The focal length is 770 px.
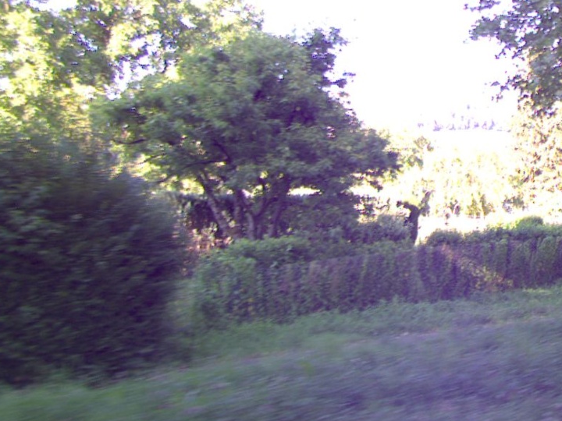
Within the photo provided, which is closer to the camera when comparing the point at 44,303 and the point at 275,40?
the point at 44,303

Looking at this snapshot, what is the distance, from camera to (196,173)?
2202 centimetres

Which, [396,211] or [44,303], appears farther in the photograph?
[396,211]

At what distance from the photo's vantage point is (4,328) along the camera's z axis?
9592mm

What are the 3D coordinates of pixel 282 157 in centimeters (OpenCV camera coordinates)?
(9, -108, 1665)

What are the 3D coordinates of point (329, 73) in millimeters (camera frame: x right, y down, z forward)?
(1389, -3606, 21288)

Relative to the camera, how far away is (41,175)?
1018 cm

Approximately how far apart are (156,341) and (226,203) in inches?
594

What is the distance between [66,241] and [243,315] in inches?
220

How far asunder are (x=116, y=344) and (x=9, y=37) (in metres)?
28.6

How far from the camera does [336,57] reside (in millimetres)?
20850

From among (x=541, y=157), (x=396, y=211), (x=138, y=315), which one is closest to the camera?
(x=138, y=315)

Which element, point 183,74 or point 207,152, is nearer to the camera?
point 207,152

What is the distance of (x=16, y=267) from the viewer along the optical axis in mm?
9708

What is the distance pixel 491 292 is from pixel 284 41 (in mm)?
7982

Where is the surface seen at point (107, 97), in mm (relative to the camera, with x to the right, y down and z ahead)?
(-4084, -2647, 19728)

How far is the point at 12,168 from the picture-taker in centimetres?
995

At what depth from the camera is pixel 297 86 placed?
59.7 ft

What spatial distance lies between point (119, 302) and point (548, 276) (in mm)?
15381

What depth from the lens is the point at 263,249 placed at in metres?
16.5

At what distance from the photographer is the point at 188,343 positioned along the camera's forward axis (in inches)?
479

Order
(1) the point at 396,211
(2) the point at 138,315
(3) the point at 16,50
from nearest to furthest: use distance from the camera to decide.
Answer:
1. (2) the point at 138,315
2. (1) the point at 396,211
3. (3) the point at 16,50

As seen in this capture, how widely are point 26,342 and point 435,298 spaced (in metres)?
11.0
